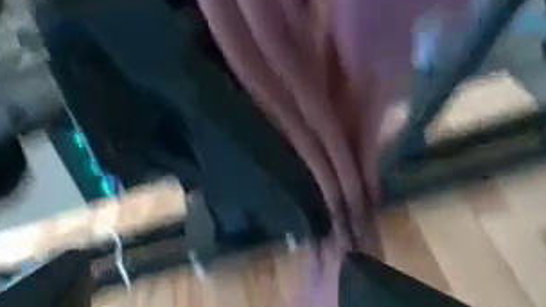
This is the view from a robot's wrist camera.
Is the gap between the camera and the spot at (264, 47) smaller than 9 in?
Yes
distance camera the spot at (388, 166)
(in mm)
650 mm
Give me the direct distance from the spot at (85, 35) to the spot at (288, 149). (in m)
0.057 m
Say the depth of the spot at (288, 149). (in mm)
122 mm
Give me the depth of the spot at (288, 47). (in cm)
12.2 cm
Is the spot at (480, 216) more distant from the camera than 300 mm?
Yes
